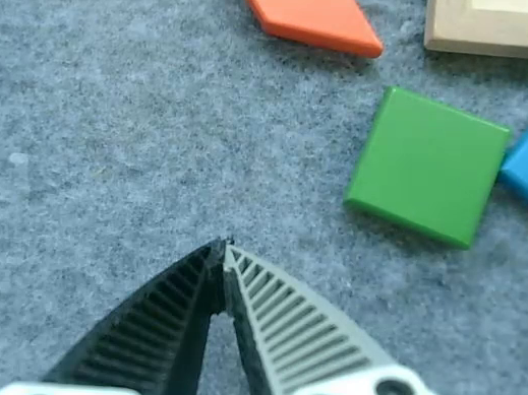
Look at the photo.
Q: With fingers that open to 5 centimetres, is the green square too wide for the gripper to close around it? Answer in JSON.
A: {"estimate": false}
Q: Please say which way the green square must be moved horizontally for it to be centred in this photo. Answer in JSON.
A: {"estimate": "left"}
